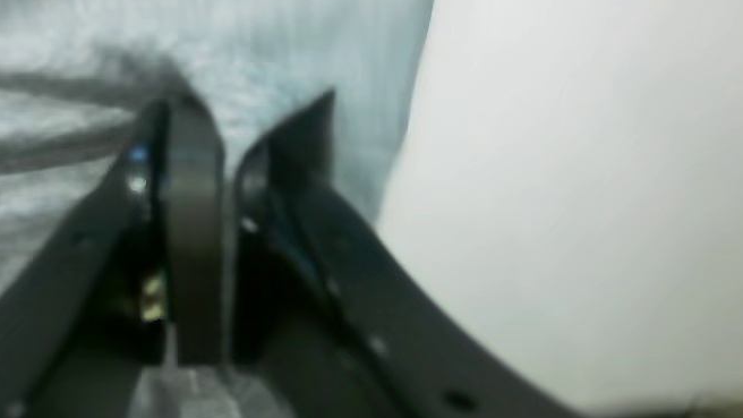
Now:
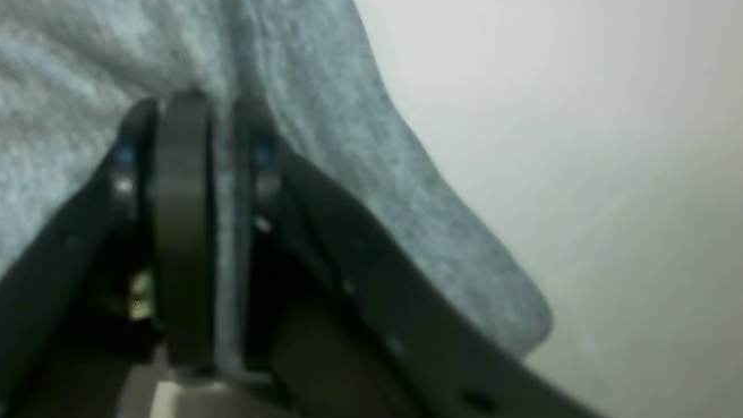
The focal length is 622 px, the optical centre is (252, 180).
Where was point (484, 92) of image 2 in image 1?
[501, 91]
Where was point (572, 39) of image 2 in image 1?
[563, 58]
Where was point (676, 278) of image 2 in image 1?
[634, 223]
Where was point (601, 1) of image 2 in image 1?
[584, 35]
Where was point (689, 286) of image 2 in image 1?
[643, 229]
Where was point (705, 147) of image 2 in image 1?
[655, 135]
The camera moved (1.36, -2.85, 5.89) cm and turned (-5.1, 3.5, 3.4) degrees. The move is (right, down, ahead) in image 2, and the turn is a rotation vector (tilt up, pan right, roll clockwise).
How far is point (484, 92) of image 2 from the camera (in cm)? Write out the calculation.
In image 1: (501, 91)
Lens distortion: small
Without the rotation = (501, 91) rotated by (5.1, -3.5, -3.4) degrees = (455, 23)
Disparity in y = 23 − 92 = -69 px
Pixels from centre = 23 − 180 = -157 px
Depth = (focal length × move down − pixels from centre × move ahead) / disparity = (622 × (-2.85) − (-157) × 5.89) / (-69) = (-1772.7 − (-924.73)) / (-69) = -847.97 / (-69) = 12.3 cm
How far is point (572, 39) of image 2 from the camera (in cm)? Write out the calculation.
In image 1: (563, 58)
Lens distortion: small
Without the rotation = (563, 58) rotated by (5.1, -3.5, -3.4) degrees = (514, -14)
Disparity in x = 514 − 572 = -58 px
Pixels from centre = 514 − 252 = 262 px
Depth = (focal length × move right − pixels from centre × move ahead) / disparity = (622 × 1.36 − 262 × 5.89) / (-58) = (845.92 − 1543.18) / (-58) = -697.26 / (-58) = 12.0 cm
